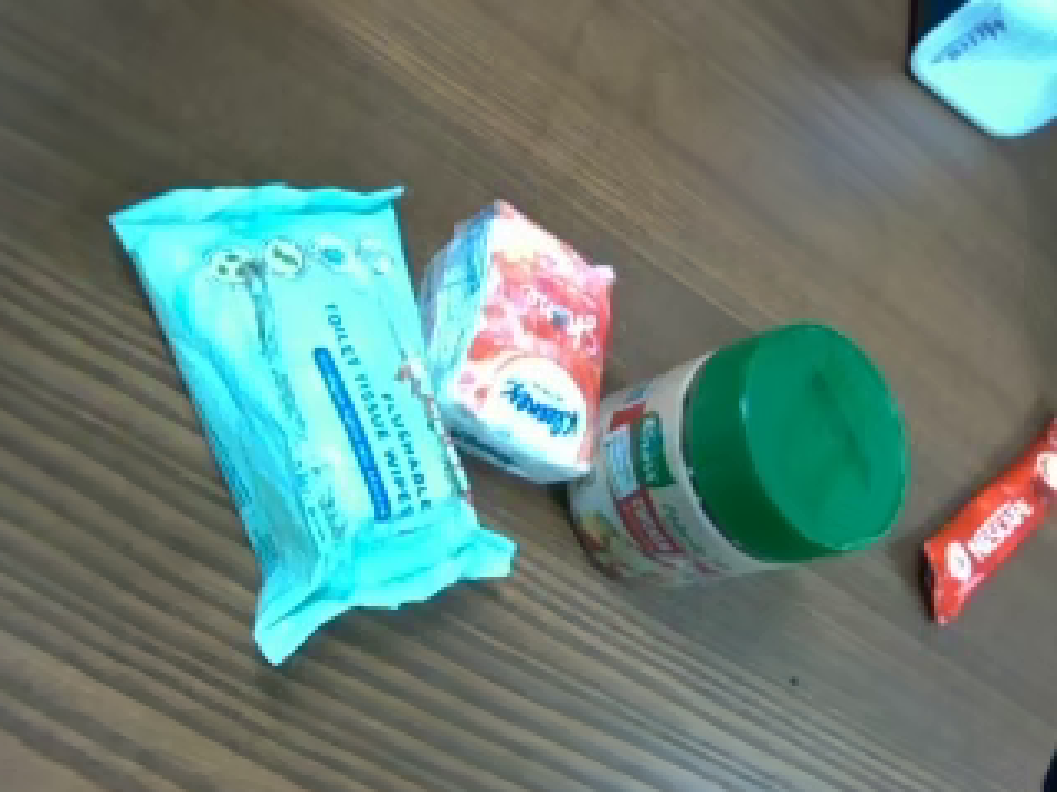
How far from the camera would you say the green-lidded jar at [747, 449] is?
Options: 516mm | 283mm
283mm

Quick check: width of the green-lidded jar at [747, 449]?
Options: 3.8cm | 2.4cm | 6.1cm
6.1cm

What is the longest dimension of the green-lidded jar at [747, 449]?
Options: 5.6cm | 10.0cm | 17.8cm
10.0cm

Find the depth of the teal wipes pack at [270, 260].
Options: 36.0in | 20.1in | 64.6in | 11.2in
11.2in

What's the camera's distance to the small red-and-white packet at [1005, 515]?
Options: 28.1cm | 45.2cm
45.2cm

